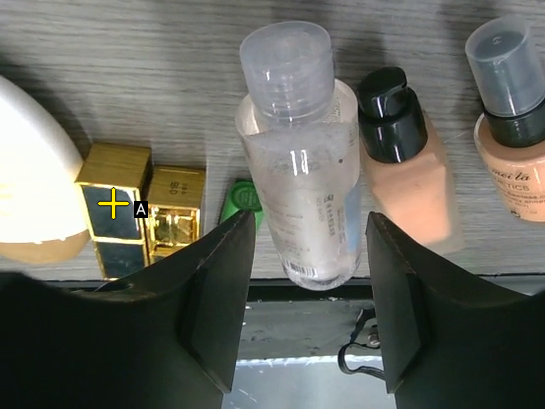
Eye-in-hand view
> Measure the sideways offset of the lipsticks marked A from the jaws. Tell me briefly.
Maybe 77 mm left.
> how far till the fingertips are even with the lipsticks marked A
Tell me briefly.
About 5 mm, forward only.
